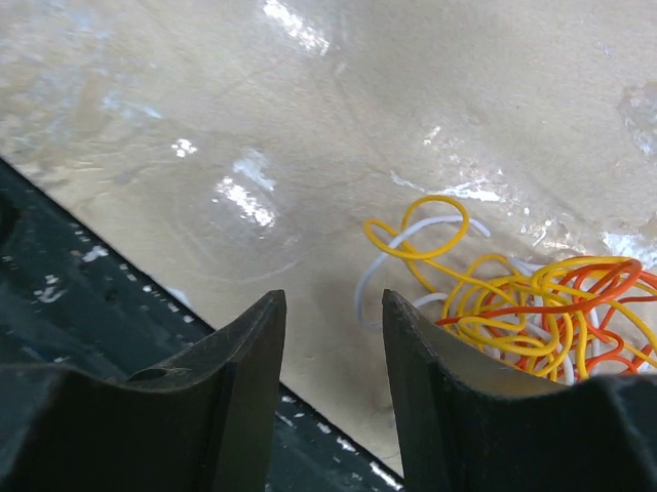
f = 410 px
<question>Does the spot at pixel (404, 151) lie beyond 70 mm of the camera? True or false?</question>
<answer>true</answer>
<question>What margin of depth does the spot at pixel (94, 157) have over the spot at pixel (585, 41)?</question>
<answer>Around 26 mm deeper.</answer>
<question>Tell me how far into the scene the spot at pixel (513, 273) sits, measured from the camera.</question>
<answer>I'd say 169 mm.</answer>
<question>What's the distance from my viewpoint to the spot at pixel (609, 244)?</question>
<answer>The camera is 164 mm from the spot at pixel (609, 244).</answer>
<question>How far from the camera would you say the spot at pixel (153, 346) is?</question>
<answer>Somewhere near 187 mm.</answer>
